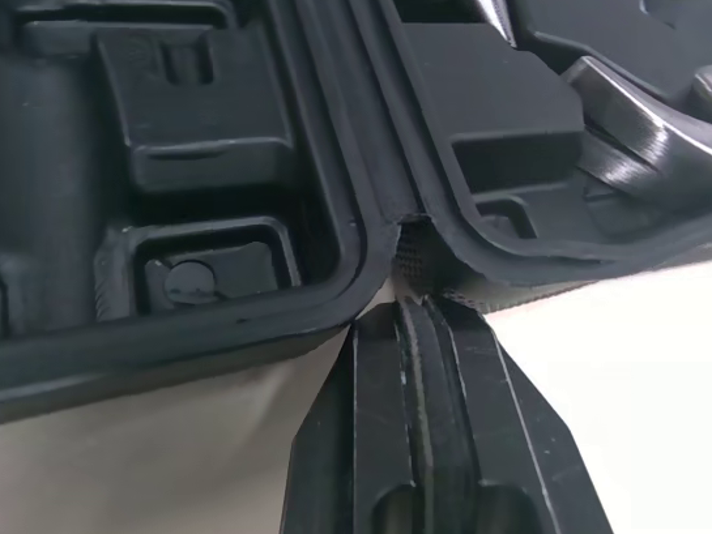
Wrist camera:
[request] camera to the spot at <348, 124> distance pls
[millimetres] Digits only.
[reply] 93
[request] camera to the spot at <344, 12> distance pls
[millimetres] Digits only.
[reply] 105
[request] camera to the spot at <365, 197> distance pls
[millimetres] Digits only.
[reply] 87
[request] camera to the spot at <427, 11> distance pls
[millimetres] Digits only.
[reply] 122
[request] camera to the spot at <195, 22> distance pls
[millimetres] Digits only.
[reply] 118
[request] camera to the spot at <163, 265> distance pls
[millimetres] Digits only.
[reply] 95
